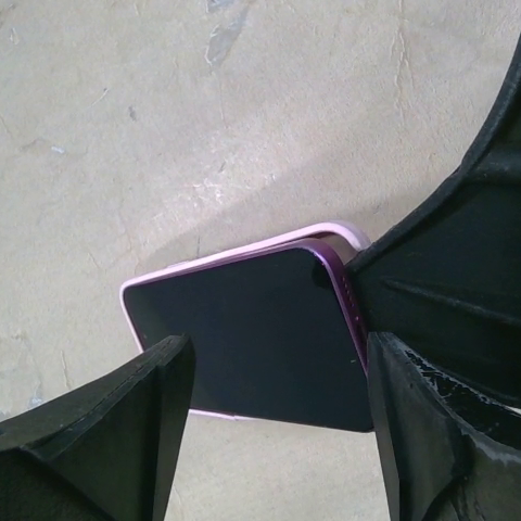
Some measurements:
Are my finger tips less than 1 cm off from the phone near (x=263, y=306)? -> No.
